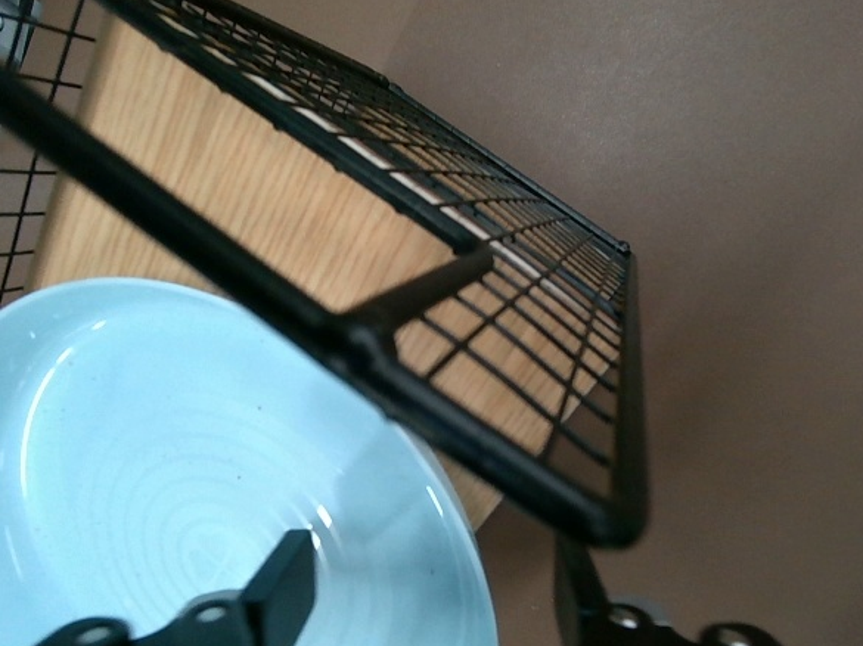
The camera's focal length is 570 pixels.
- Would you say the plate at (x=171, y=435) is less than 4 cm from the gripper's fingertips?
A. No B. Yes
- A
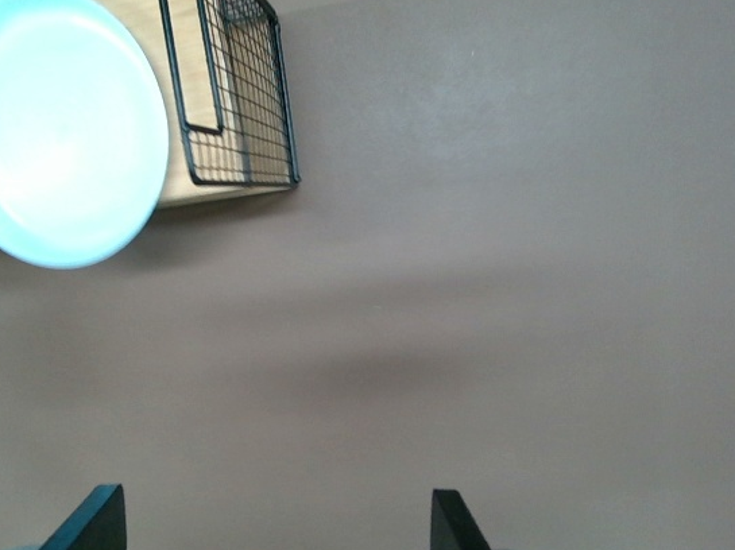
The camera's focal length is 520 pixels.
- Would you say the plate at (x=46, y=105) is less than 80 cm from the gripper's fingertips?
A. Yes B. No
- A
